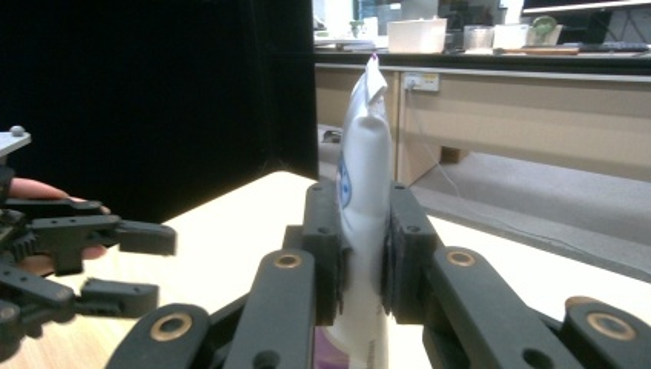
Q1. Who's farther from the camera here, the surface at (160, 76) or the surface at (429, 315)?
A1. The surface at (160, 76).

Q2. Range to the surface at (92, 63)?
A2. Roughly 101.1 cm.

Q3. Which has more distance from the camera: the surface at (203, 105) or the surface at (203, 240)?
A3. The surface at (203, 105).

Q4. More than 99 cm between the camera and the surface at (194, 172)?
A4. Yes.

